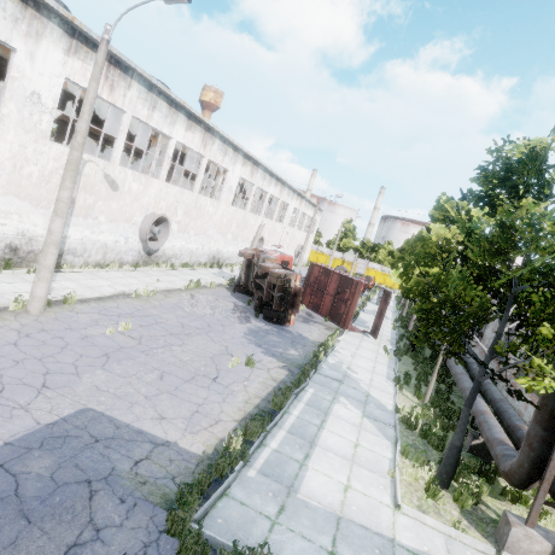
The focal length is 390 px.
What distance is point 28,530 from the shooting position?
5203 millimetres

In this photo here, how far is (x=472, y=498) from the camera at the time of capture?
30.0 feet

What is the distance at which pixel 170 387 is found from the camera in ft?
33.1

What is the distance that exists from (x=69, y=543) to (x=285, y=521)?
335 centimetres

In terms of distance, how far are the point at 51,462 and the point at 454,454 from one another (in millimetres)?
8417

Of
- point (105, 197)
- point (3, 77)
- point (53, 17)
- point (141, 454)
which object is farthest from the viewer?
point (3, 77)

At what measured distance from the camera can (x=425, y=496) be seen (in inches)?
352

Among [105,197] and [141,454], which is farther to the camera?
[105,197]

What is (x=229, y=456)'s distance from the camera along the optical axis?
8.09 m

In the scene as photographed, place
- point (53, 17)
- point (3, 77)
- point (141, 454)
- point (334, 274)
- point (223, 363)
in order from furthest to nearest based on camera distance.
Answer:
1. point (3, 77)
2. point (334, 274)
3. point (53, 17)
4. point (223, 363)
5. point (141, 454)

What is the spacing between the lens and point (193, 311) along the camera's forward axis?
17.6 meters

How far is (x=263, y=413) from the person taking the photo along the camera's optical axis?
9586mm

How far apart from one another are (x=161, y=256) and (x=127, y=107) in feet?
32.1

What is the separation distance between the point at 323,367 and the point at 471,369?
7813 millimetres

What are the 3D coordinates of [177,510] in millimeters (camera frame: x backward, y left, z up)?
(-6309, 1585, -3689)

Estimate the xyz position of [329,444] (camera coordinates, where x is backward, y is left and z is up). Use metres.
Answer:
(-9.84, -1.30, -4.13)

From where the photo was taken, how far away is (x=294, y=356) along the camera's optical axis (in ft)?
52.0

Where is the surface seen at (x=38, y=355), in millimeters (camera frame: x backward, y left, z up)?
(-9605, 5943, -1908)

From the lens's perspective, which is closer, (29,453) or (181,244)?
(29,453)

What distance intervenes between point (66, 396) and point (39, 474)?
241 cm

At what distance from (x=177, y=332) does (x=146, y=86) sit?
13.0 metres

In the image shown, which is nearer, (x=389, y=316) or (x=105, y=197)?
(x=105, y=197)

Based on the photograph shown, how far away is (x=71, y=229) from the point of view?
702 inches
